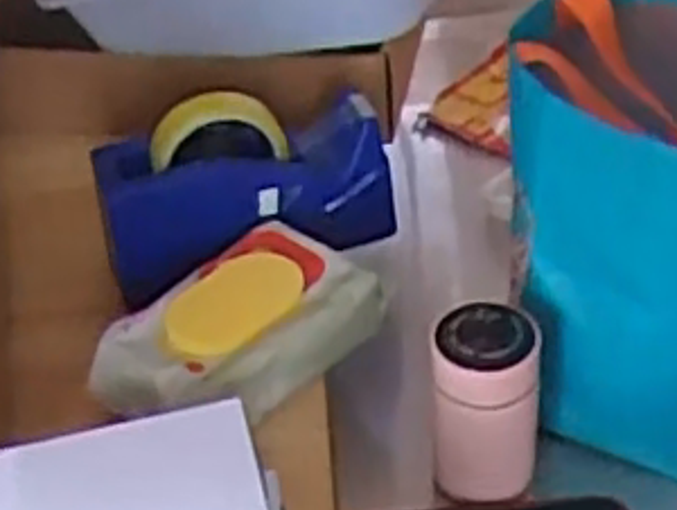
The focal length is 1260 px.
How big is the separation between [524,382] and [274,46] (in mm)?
425

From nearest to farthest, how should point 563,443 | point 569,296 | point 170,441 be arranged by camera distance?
1. point 170,441
2. point 569,296
3. point 563,443

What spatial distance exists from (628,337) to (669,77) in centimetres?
19.4

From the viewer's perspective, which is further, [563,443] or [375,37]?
[375,37]

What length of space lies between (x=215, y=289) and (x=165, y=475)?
171mm

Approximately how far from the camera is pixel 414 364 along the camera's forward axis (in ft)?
3.004

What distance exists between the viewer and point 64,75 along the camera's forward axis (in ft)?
3.572

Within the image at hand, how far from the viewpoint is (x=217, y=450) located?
26.58 inches

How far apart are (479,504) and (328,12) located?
403 mm

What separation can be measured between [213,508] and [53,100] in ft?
1.862

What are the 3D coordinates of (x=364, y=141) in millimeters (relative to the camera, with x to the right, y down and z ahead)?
(19, -82, 928)

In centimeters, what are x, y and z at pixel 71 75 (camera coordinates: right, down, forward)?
(-23.0, -15.3, 109.2)

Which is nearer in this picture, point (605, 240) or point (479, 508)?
point (605, 240)

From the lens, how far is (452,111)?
1.210 metres

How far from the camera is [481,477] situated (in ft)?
2.623

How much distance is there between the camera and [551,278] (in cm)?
77.7

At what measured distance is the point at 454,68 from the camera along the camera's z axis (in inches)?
55.88

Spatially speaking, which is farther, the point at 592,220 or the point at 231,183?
the point at 231,183

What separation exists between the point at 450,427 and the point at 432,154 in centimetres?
42.5

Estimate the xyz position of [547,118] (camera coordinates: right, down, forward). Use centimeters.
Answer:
(12.0, -7.8, 74.3)

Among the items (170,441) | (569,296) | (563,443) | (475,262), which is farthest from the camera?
(475,262)

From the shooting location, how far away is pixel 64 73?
108.7 cm

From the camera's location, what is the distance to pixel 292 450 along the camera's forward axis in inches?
30.82
